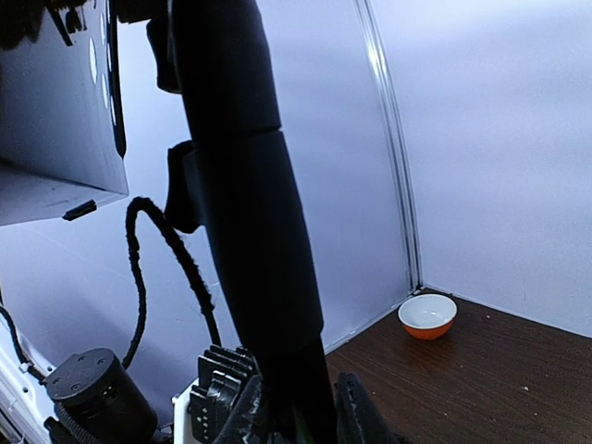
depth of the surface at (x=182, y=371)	52.2 centimetres
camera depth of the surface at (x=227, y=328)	55.7 centimetres
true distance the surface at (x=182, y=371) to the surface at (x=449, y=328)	53.4 centimetres
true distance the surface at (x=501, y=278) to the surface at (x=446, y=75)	43.8 centimetres
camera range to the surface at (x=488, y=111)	49.4 centimetres
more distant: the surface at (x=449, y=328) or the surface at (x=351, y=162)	the surface at (x=351, y=162)
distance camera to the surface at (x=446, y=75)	54.3 centimetres
